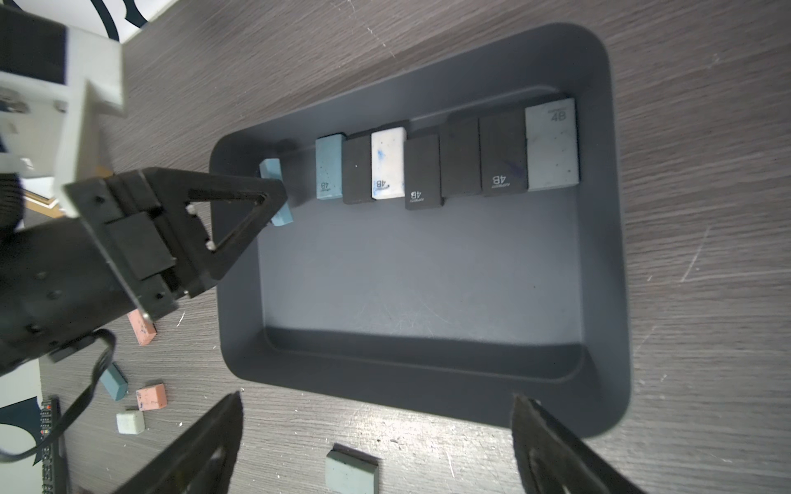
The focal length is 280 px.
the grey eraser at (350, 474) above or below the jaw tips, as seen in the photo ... below
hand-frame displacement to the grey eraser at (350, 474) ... left: 27 millimetres / down: 164 millimetres / forward: 61 millimetres
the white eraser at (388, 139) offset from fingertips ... right: 3 millimetres / up: 64 millimetres / forward: 147 millimetres
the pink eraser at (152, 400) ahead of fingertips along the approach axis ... 161 millimetres
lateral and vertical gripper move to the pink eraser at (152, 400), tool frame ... left: 282 millimetres / down: 218 millimetres
